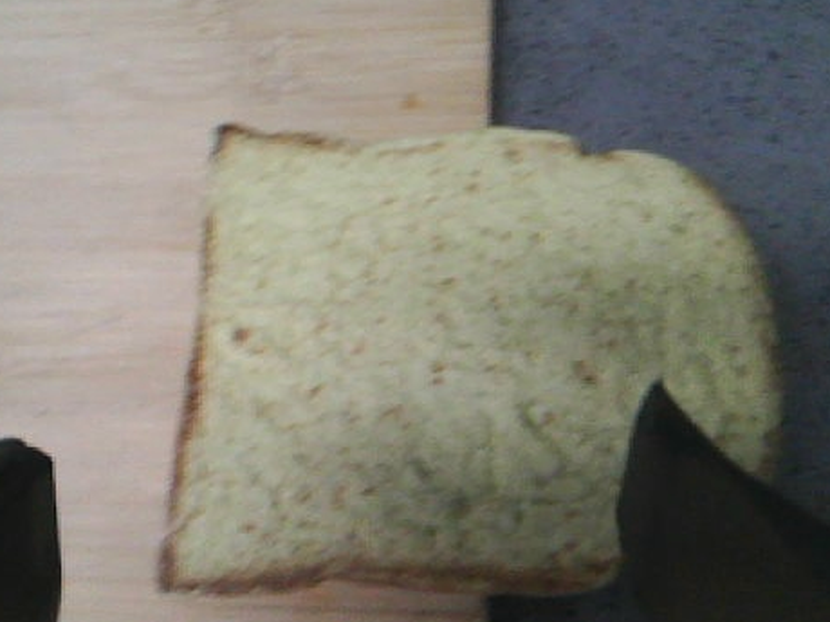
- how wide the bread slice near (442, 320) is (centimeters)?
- 14.0 centimeters
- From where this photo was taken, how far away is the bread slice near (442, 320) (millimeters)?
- 221 millimeters
